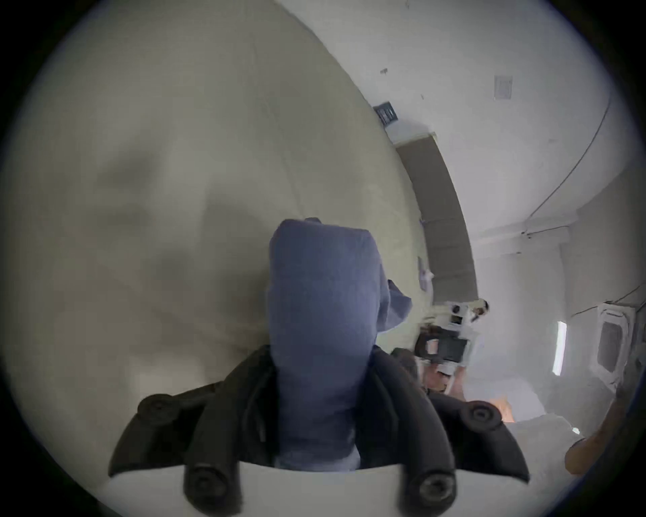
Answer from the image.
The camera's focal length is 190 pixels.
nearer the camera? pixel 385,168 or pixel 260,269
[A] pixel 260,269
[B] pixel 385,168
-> [A]
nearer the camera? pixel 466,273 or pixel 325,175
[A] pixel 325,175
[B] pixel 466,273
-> [A]
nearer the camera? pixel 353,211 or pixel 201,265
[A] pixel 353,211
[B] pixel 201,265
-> [B]
